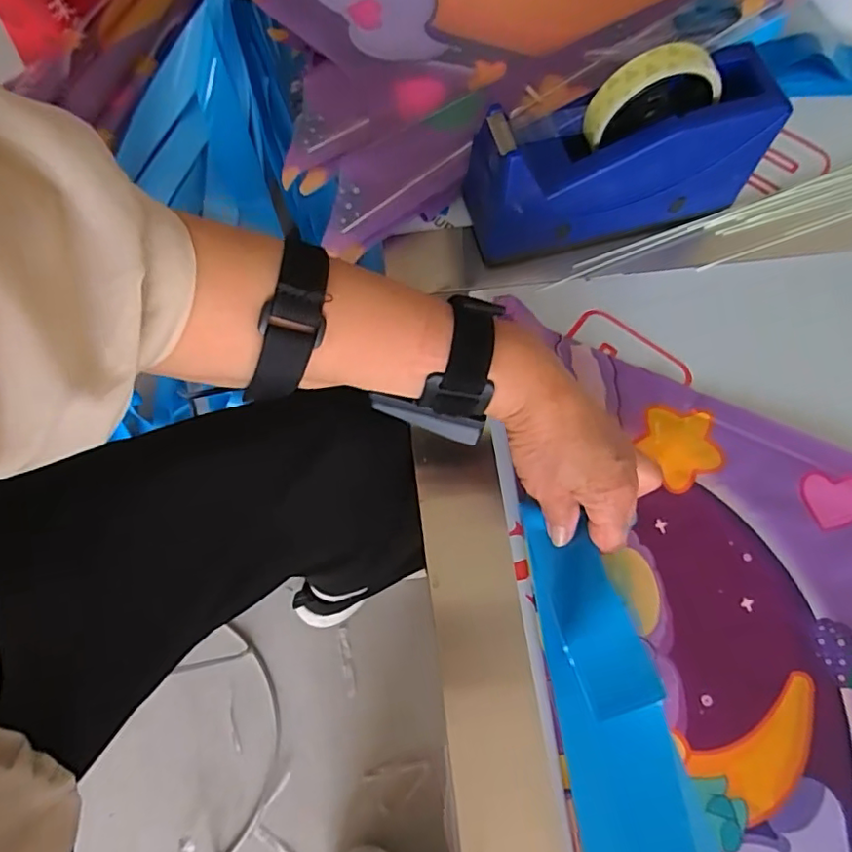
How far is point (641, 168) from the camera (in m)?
0.369
